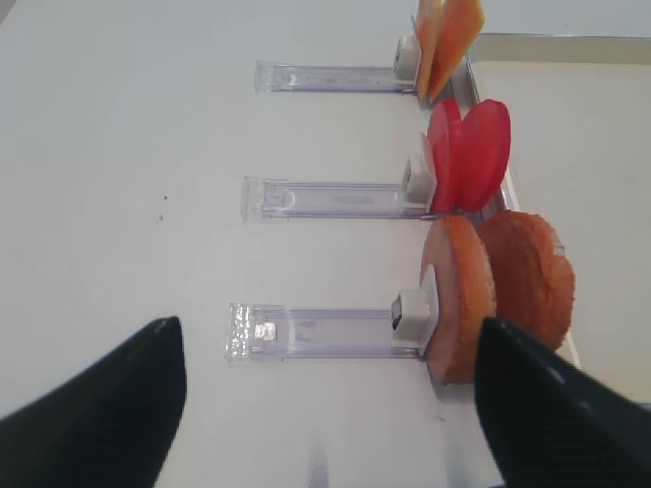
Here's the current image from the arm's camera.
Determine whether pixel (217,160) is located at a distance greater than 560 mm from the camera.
no
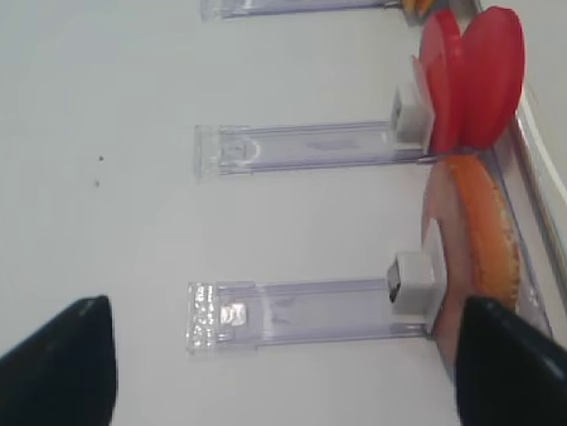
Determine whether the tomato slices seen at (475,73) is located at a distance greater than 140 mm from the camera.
yes
